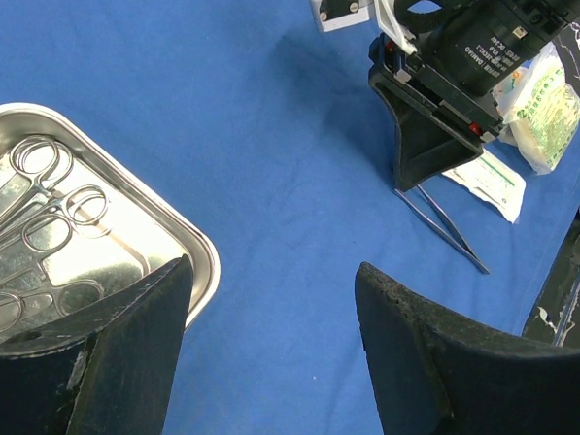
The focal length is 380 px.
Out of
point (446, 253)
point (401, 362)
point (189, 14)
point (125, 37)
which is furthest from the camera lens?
point (446, 253)

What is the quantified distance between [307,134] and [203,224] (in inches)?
4.54

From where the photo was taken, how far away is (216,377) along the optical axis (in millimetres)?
269

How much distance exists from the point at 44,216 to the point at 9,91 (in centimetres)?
8.2

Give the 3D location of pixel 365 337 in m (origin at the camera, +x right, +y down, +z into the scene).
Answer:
(0.026, 0.041, 0.131)

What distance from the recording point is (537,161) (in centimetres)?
40.2

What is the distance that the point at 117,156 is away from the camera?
10.12 inches

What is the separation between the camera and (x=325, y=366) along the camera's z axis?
0.997 ft

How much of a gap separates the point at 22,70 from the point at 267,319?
0.24m

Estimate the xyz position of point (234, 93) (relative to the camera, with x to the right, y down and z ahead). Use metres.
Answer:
(-0.043, -0.096, 0.296)

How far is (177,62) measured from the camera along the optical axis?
280 millimetres

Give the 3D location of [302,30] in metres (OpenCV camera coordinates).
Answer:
(0.011, -0.159, 0.326)

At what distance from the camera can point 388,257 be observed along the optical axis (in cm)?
33.9

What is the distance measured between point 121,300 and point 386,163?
291 millimetres

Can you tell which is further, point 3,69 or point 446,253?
point 446,253

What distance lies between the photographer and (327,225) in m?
0.32

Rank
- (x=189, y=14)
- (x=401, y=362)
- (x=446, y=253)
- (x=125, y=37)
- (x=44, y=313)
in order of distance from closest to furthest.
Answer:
(x=401, y=362), (x=44, y=313), (x=125, y=37), (x=189, y=14), (x=446, y=253)

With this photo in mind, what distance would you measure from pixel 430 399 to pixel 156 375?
0.07m

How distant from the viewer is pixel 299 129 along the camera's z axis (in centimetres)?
31.6

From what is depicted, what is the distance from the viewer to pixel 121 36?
265 mm

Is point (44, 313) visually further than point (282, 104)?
No

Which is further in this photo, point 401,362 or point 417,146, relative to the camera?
point 417,146
